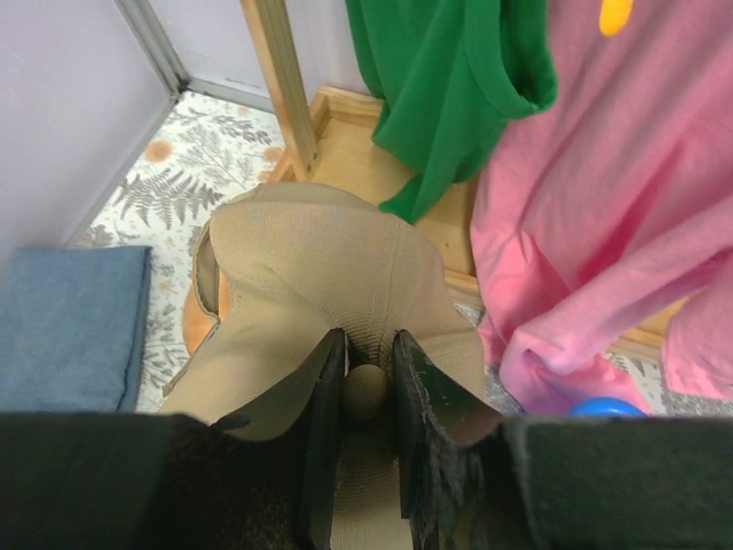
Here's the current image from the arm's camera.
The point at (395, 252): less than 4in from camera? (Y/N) N
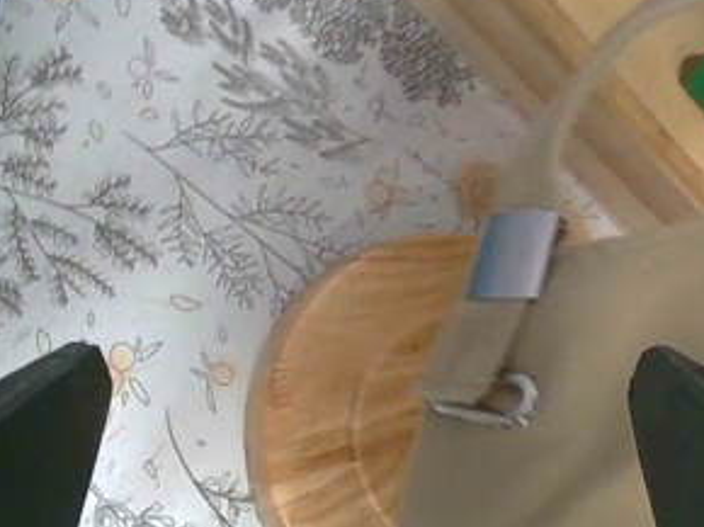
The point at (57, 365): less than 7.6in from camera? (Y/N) Y
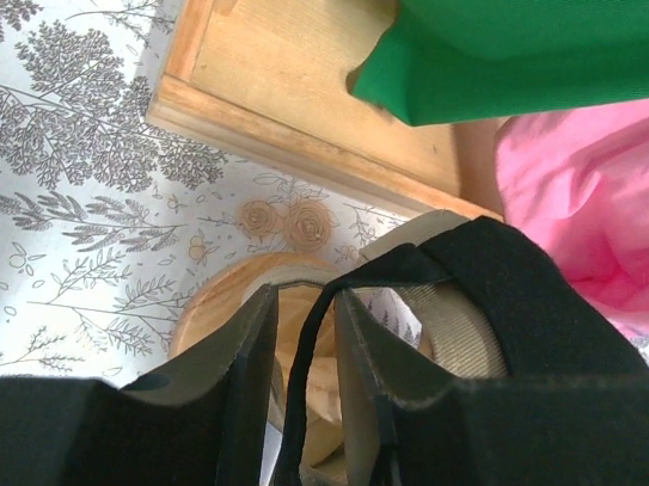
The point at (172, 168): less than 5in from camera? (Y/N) N
